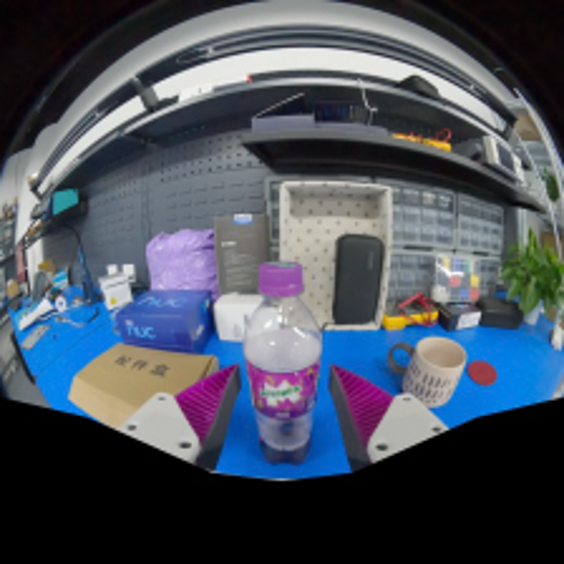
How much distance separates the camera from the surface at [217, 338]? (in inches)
19.8
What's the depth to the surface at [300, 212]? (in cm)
52.8
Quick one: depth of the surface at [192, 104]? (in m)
0.456
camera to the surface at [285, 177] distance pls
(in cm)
52.1
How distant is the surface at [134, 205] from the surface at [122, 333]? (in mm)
661
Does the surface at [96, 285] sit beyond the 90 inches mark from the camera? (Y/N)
N.
